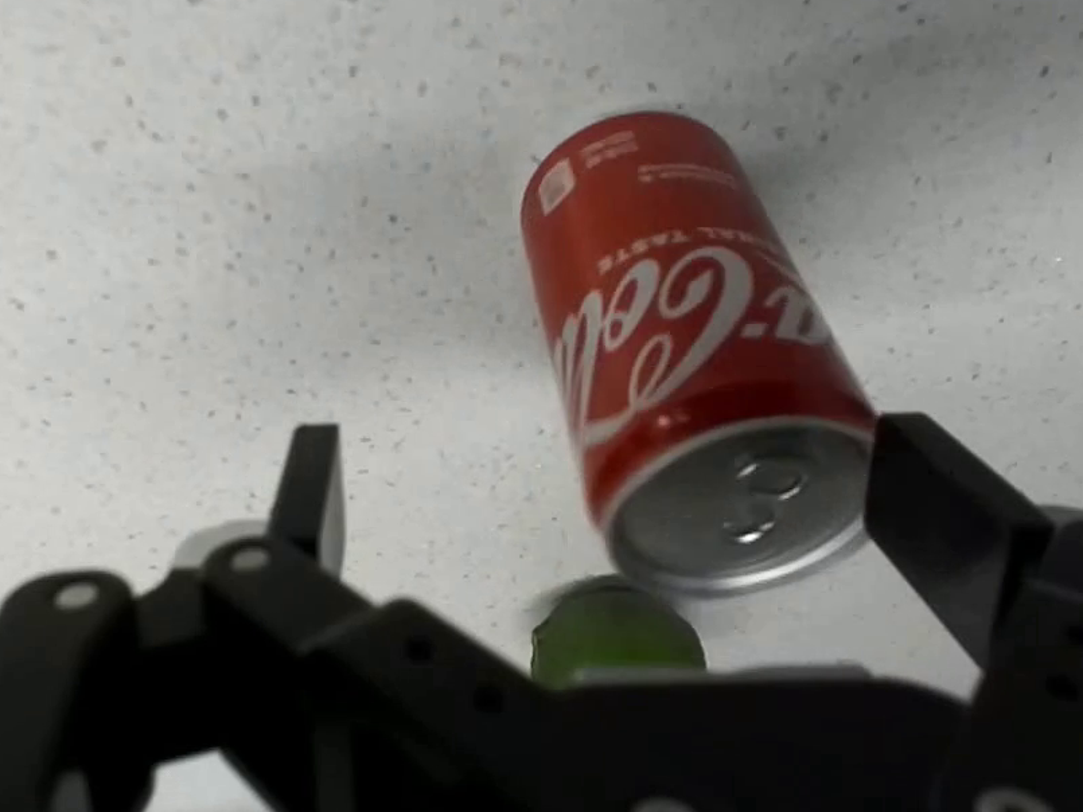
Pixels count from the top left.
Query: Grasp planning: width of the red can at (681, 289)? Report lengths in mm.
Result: 51 mm
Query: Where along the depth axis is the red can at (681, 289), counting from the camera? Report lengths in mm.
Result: 184 mm
